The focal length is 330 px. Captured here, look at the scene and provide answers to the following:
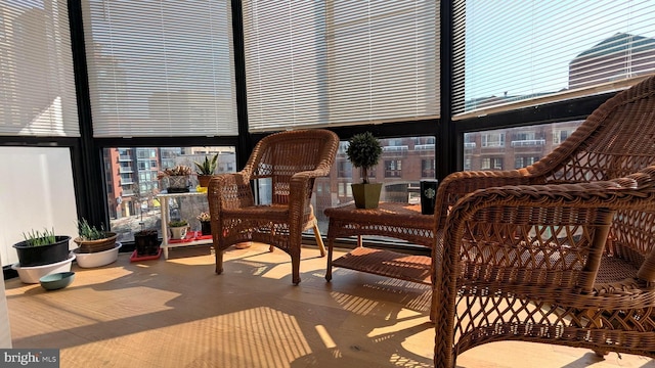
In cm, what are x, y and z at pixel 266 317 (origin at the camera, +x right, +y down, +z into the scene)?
(-30, 65, 160)

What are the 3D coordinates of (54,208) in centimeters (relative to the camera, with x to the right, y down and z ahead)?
(-216, 19, 258)

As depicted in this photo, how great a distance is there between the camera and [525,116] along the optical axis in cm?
179

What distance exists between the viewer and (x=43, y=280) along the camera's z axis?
2.01 m

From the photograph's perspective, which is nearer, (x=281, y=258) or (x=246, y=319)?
(x=246, y=319)

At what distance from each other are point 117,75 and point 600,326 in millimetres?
3352

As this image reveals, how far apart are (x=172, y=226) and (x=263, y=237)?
990 millimetres

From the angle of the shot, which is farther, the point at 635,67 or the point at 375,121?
the point at 375,121

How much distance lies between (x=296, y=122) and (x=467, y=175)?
1.71 meters

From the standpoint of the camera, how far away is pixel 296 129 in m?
2.79

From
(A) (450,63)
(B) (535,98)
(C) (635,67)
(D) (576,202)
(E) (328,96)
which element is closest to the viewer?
(D) (576,202)

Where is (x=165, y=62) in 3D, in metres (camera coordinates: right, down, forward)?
(-1.40, -1.04, 2.81)

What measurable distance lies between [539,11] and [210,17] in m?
2.51

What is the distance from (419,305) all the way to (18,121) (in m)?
2.95

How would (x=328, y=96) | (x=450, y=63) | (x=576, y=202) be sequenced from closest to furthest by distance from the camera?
(x=576, y=202), (x=450, y=63), (x=328, y=96)

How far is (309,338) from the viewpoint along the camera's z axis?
1.39 m

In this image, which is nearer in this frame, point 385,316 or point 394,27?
point 385,316

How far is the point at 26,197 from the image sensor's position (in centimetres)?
240

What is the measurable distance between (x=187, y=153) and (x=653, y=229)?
302 cm

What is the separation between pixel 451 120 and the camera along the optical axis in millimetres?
2234

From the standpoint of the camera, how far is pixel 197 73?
2889 millimetres

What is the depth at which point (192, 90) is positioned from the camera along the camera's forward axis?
289 centimetres

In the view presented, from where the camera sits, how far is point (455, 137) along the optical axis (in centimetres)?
222
